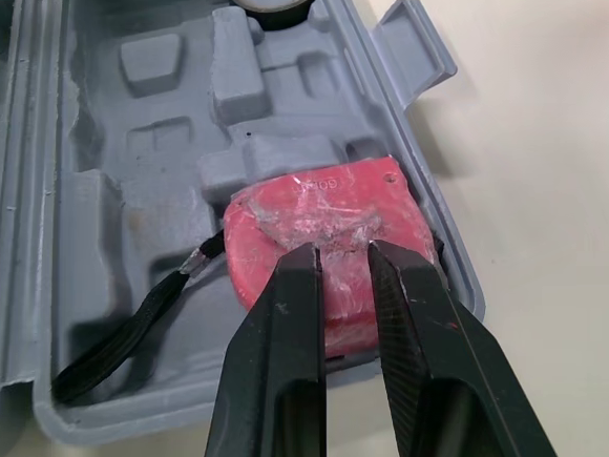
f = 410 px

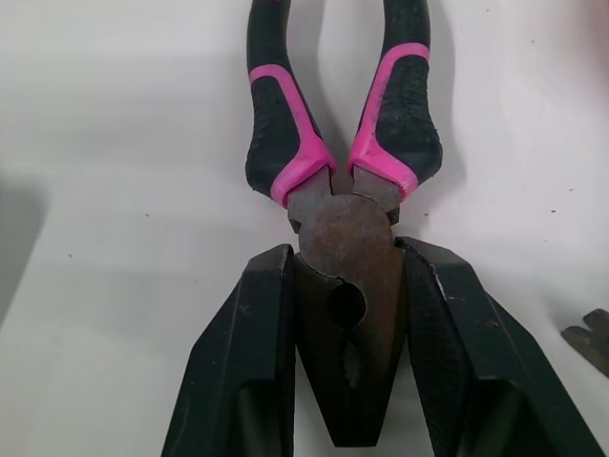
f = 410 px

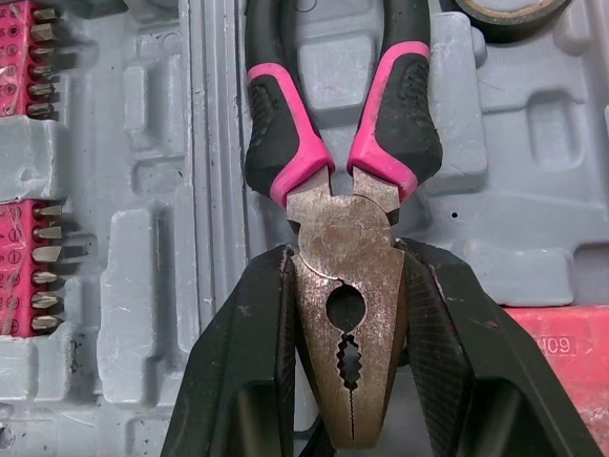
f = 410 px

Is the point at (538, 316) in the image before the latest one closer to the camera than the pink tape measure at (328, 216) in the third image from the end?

yes

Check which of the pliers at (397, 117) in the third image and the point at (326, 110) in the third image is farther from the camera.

the point at (326, 110) in the third image

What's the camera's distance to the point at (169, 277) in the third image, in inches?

about 5.5 inches

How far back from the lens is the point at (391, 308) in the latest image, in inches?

about 3.4 inches

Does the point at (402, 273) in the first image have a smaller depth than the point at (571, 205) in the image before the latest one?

yes

